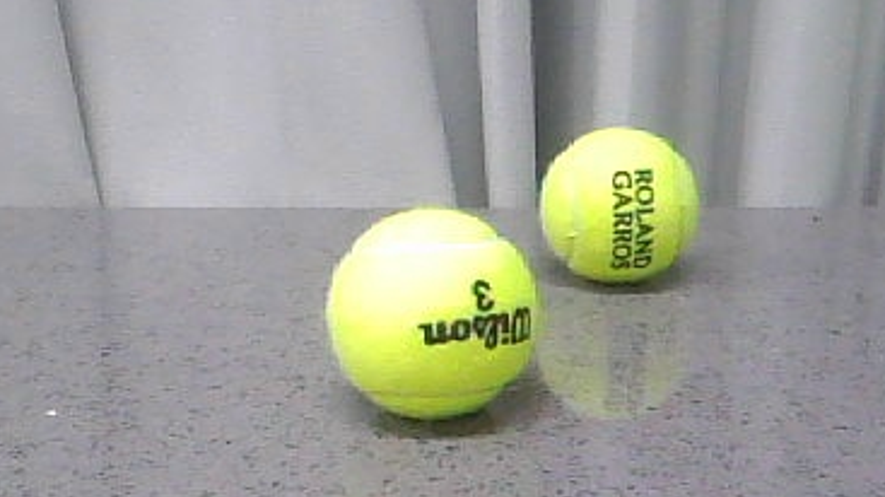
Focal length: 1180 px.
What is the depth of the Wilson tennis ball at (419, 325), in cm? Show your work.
Physical size ≈ 6.5 cm
Opposite edges: (358, 387), (504, 240)
Apparent size = sqrt((504 - 358)^2 + (387 - 240)^2) = 207 px
Depth = focal length * physical size / apparent size = 1180 * 6.5 / 207 = 37.1 cm
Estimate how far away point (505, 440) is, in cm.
37.4
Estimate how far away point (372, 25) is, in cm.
61.7
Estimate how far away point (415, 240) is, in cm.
36.5
